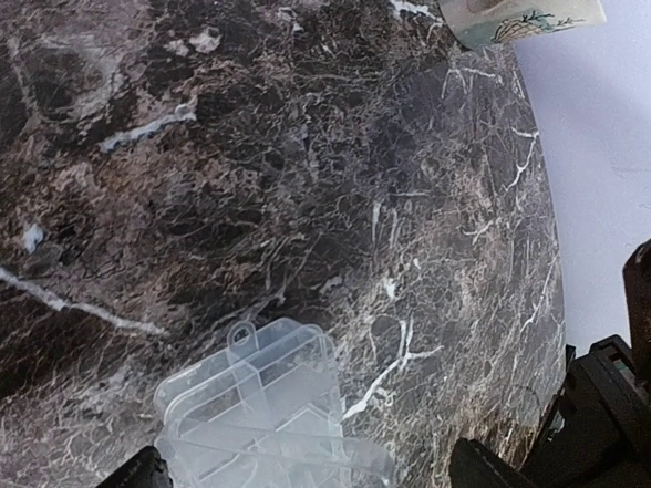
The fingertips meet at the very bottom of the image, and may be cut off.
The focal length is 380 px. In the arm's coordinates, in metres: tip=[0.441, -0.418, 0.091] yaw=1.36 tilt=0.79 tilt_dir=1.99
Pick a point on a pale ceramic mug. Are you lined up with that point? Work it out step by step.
Pale ceramic mug: at (482, 22)
Where the gripper would land if lowered vertically: (203, 401)
Error right in the picture ≈ 0.220 m
Error up in the picture ≈ 0.263 m
Picture right, in the arm's axes = (cos(yaw), sin(yaw)) = (cos(1.36), sin(1.36)) = (0.209, 0.978)
Picture up, in the arm's axes = (-sin(yaw), cos(yaw)) = (-0.978, 0.209)
Move = error right * picture right + error up * picture up = 0.220 * (0.209, 0.978) + 0.263 * (-0.978, 0.209) = (-0.211, 0.270) m
Target = tip + move = (0.441, -0.418) + (-0.211, 0.270) = (0.230, -0.148) m
Length of the move = sqrt((-0.211)^2 + 0.270^2) = 0.343 m
Lined up (within 0.02 m)? 0.343 >= 0.02, so no
